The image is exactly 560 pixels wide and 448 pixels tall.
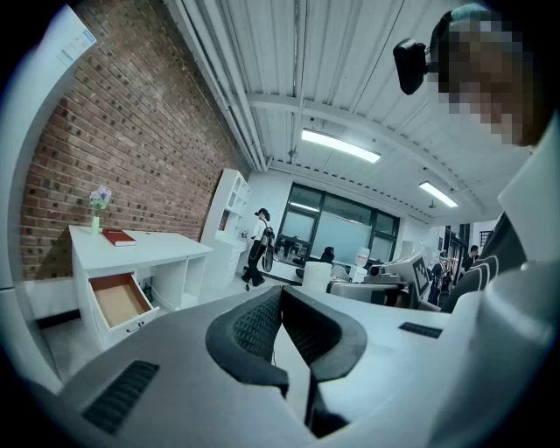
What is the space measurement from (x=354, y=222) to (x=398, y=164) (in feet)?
7.14

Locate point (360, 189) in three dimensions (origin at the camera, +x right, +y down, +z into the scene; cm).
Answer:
(243.5, -98.8, 359.6)

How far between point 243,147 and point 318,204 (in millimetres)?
2589

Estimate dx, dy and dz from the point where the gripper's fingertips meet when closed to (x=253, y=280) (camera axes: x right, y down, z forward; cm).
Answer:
(-58.6, 118.9, 252.2)

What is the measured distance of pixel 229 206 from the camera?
231.8cm

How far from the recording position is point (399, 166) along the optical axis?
2.15 metres

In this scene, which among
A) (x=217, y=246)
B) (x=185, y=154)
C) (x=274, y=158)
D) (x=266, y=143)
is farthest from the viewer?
(x=274, y=158)

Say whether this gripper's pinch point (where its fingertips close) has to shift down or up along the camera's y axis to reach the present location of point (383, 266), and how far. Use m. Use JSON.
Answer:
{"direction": "down", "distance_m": 0.029}

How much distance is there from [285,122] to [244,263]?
3212 mm

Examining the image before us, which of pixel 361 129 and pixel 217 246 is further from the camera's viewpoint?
pixel 217 246

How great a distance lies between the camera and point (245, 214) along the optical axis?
11.299ft

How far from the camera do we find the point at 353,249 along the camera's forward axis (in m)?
3.77

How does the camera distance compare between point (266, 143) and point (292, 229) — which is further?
point (292, 229)

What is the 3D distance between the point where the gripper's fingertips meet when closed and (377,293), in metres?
0.12

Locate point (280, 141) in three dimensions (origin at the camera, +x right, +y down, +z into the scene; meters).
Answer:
(-0.005, -1.843, 2.744)

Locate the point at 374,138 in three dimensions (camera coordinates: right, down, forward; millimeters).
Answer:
(1641, -1453, 1788)

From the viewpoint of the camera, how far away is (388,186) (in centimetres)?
306.3

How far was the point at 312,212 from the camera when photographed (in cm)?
388.2

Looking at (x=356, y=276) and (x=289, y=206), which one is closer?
(x=356, y=276)

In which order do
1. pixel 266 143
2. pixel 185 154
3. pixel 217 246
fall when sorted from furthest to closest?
pixel 266 143, pixel 217 246, pixel 185 154

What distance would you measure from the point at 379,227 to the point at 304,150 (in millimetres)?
3524

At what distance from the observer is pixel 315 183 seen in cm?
375.4

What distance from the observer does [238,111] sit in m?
1.57

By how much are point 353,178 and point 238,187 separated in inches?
121.01

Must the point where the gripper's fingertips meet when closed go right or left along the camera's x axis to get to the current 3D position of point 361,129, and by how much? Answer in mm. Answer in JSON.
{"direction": "right", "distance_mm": 1180}

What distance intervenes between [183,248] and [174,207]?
0.71 meters

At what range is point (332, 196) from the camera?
3961 mm
